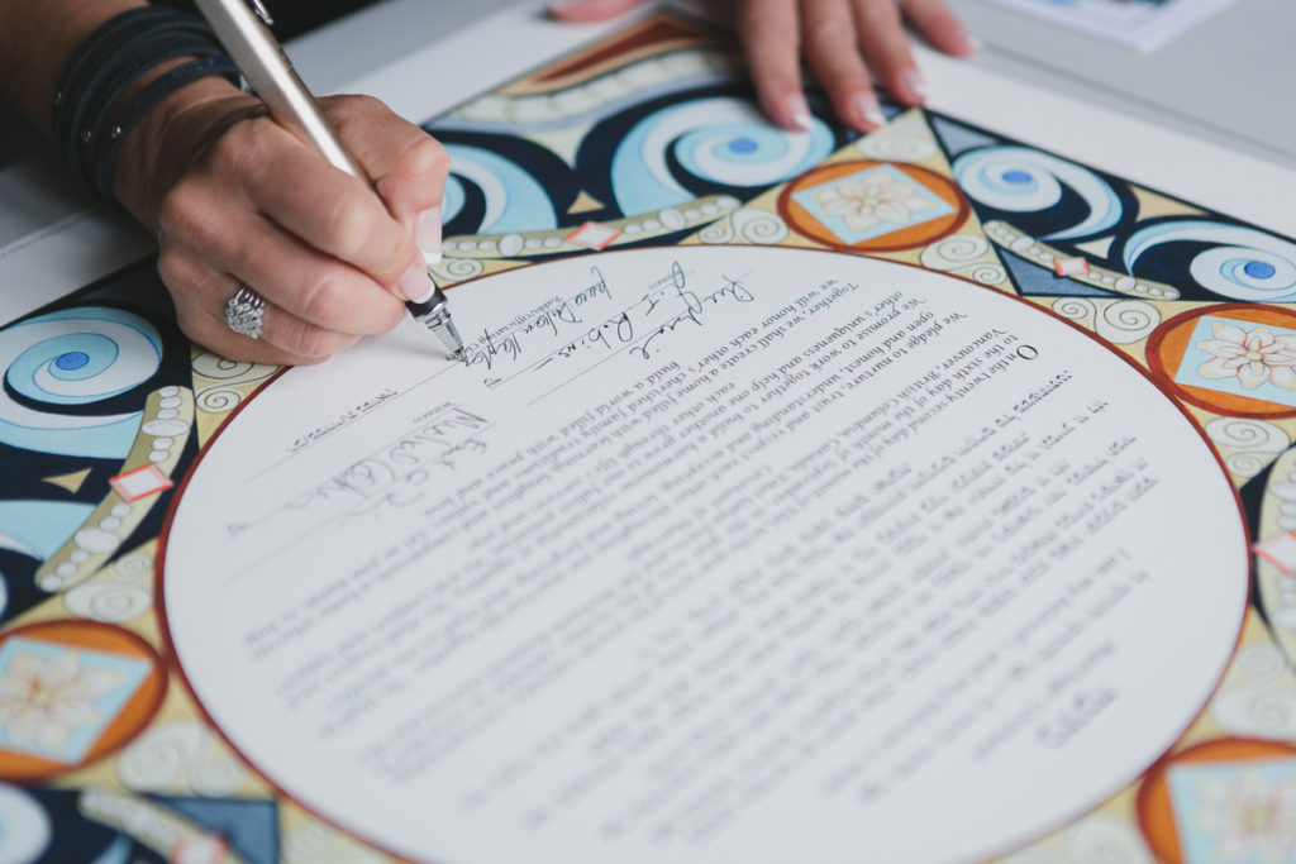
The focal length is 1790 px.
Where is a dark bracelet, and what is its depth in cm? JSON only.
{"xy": [117, 89], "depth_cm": 61.5}
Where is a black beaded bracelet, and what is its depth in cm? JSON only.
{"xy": [148, 105], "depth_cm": 60.9}
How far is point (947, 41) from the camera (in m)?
0.685
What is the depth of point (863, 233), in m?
0.605
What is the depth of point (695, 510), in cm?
51.0
